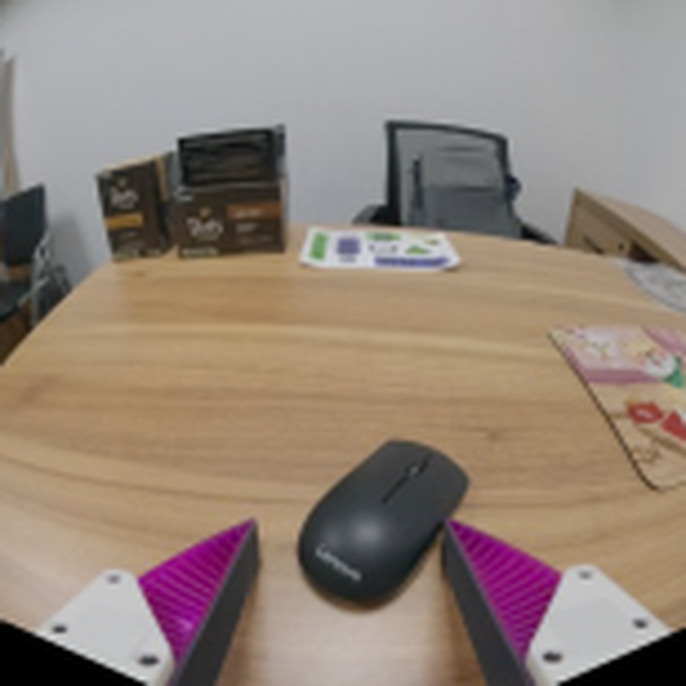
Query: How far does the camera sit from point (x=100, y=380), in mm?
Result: Somewhere near 294 millimetres.
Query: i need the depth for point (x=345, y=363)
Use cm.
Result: It's 31.5 centimetres away.
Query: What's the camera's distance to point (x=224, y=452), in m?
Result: 0.238 metres from the camera.
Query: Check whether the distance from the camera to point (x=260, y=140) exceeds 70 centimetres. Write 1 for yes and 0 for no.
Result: 0
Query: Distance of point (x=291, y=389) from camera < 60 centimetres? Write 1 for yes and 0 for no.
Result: 1
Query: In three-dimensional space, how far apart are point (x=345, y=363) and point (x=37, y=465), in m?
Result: 0.264 metres
